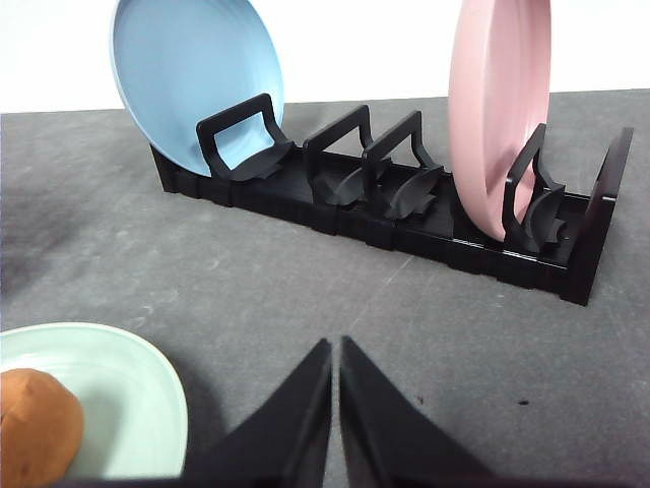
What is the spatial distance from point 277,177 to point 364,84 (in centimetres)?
29.5

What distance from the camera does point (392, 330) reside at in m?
0.292

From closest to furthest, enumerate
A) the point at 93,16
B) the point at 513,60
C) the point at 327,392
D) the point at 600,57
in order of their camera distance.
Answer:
1. the point at 327,392
2. the point at 513,60
3. the point at 600,57
4. the point at 93,16

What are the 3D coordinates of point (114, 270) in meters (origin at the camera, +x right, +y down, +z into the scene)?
(-0.175, 0.022, 0.368)

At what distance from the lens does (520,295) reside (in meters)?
0.312

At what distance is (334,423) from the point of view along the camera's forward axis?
0.240 metres

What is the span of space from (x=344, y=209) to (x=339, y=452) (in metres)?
0.198

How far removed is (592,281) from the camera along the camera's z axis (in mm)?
293

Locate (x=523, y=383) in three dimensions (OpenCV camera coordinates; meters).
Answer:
(0.104, 0.077, 0.253)

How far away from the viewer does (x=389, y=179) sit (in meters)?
0.445

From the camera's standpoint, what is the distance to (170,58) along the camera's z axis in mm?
436

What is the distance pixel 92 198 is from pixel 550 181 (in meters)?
0.440

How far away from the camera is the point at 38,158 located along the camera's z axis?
590 millimetres

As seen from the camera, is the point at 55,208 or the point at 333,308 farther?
the point at 55,208

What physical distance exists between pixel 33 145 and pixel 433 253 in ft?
1.894

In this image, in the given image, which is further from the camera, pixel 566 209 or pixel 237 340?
pixel 566 209

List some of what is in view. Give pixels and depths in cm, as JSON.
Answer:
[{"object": "black rack", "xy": [406, 225], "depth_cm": 36.3}, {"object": "blue plate", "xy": [194, 71], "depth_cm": 45.8}]

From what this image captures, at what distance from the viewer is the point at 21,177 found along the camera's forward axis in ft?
1.766
